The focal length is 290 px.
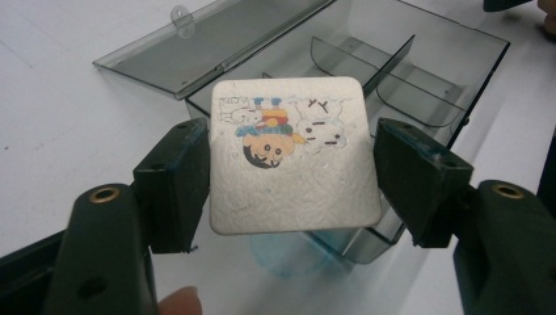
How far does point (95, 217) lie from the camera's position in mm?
63

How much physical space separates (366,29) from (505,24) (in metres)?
0.170

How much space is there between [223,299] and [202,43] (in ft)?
0.686

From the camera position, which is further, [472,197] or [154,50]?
[154,50]

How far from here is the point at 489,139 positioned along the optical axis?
203 millimetres

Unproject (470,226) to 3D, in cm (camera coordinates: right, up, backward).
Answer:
(4.6, -1.6, -6.8)

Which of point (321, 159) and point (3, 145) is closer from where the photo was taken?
point (321, 159)

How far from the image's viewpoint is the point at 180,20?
27.2cm

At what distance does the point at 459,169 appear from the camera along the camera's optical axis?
0.224 feet

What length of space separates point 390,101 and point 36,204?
242 mm

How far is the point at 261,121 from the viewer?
0.340ft

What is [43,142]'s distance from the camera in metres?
0.185

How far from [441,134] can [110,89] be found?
0.246m

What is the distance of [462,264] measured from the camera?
69mm

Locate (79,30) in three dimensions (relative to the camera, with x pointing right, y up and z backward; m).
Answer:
(-0.181, 0.115, -0.256)

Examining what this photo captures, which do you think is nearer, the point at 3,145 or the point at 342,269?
the point at 342,269

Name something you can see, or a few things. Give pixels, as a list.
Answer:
- smoky clear plastic compartment box [425, 72]

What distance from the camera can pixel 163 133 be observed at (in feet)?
0.634
